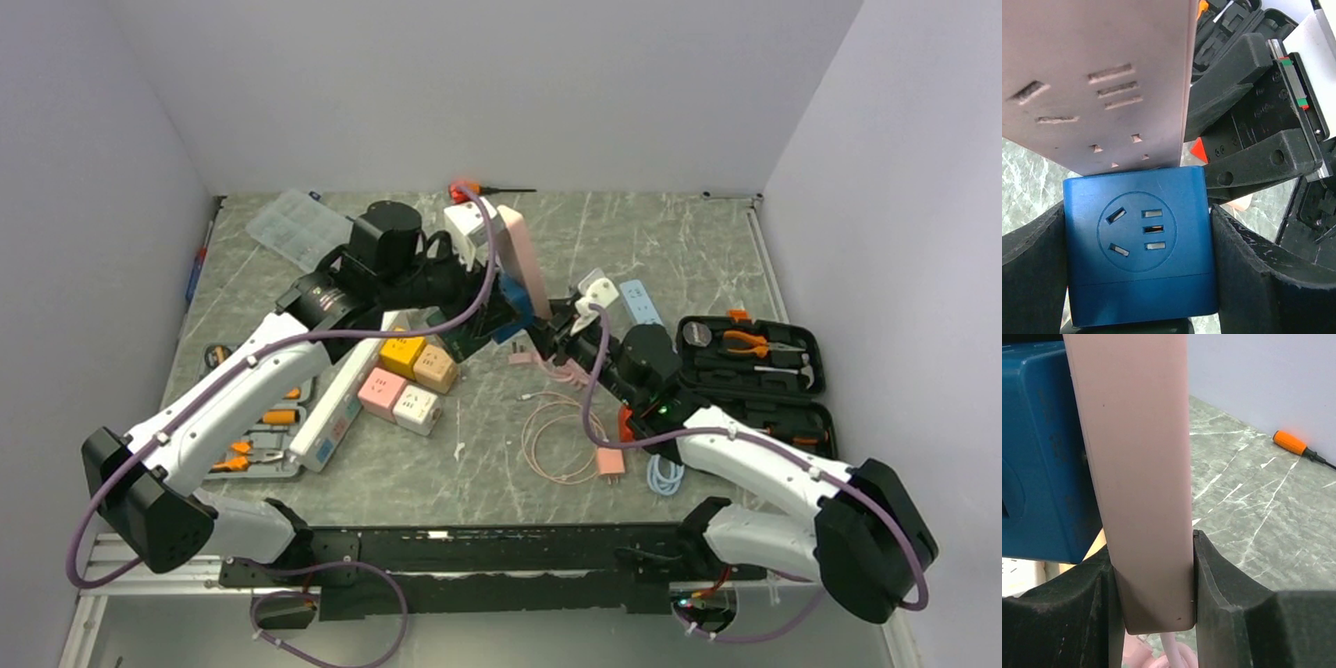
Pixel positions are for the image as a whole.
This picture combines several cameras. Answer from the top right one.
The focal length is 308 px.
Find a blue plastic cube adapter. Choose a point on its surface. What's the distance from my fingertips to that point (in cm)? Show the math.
Where the fingertips would meet: at (1144, 208), depth ≈ 14.9 cm
Blue plastic cube adapter: at (1140, 245), depth ≈ 11.8 cm
Forward = object depth − fingertip depth = 11.8 − 14.9 = -3.1 cm
Right of the fingertips ≈ -0.1 cm
Down from the fingertips ≈ 1.1 cm
Straight-line distance = √(forward² + right² + down²) = √((-3.1)² + (-0.1)² + 1.1²) = 3.3 cm
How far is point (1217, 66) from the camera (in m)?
0.174
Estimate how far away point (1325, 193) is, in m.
0.508
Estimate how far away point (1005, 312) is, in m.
0.074
